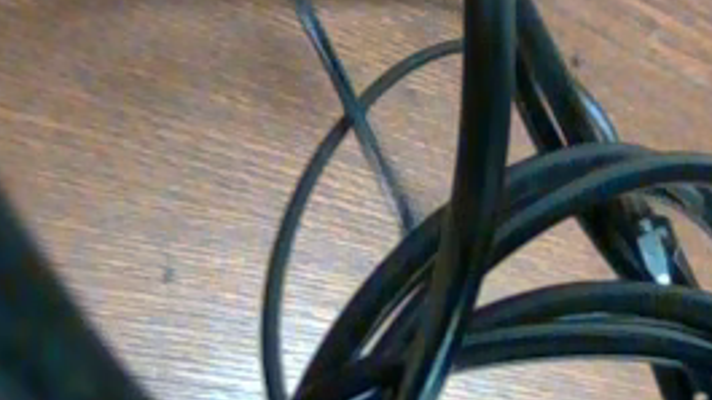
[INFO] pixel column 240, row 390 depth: 224mm
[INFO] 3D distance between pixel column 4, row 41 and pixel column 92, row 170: 33mm
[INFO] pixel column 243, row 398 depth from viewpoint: 225mm
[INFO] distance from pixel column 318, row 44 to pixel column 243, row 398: 92mm
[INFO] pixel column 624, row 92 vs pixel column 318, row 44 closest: pixel column 318, row 44
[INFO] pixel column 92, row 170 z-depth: 193mm
